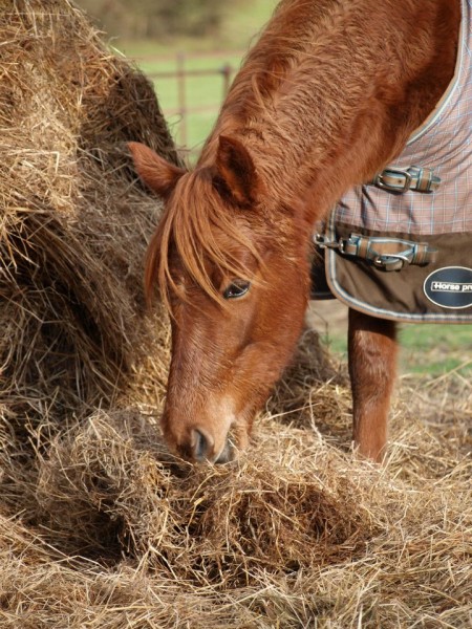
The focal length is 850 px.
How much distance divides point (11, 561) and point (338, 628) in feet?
4.08

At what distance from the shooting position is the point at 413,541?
2.95 meters

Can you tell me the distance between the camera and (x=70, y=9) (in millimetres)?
4234

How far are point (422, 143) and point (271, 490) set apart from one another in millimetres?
1431

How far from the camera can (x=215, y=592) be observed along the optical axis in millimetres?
2828

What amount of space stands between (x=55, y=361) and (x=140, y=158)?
4.32 feet

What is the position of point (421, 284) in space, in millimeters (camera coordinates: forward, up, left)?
(3430, 121, -751)

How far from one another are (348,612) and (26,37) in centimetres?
289

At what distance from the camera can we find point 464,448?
172 inches

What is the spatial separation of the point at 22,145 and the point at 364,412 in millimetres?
1935

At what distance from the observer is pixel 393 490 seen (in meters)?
3.19

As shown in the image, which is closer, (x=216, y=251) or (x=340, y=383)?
(x=216, y=251)

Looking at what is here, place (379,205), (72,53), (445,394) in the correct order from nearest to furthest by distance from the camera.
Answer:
(379,205), (72,53), (445,394)

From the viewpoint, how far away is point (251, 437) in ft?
11.1

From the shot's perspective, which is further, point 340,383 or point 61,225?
point 340,383

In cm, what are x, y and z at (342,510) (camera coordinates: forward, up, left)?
(300, -69, -38)

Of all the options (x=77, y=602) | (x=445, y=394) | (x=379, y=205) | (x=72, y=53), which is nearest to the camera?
(x=77, y=602)

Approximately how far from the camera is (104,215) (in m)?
4.04

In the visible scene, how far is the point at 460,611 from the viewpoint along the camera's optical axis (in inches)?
101

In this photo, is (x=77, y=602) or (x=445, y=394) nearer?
(x=77, y=602)

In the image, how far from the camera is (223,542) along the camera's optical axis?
293 cm

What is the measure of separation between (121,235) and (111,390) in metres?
0.76

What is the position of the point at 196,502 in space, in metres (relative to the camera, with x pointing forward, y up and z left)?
(2.97, -0.66, 0.14)
